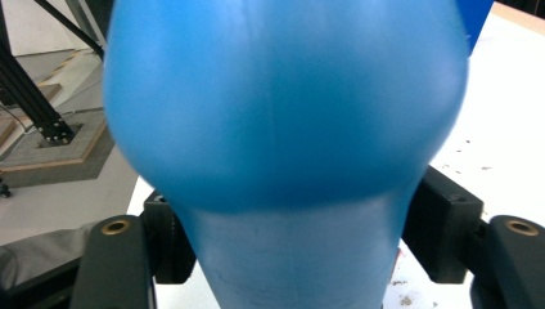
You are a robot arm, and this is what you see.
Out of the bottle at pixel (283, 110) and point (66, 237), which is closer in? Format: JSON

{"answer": "bottle at pixel (283, 110)"}

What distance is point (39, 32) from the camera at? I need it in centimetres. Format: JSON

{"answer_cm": 238.6}

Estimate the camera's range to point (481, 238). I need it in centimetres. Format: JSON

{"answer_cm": 6.7}

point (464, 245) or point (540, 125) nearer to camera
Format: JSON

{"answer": "point (464, 245)"}

